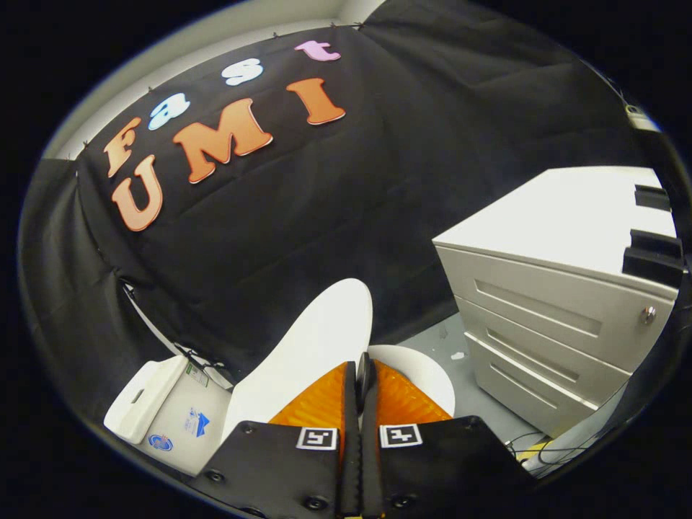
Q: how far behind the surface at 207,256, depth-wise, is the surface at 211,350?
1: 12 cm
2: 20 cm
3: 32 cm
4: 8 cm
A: 2
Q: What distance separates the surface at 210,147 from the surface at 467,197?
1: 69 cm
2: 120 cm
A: 2
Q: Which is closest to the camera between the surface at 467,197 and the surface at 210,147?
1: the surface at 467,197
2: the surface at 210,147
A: 2
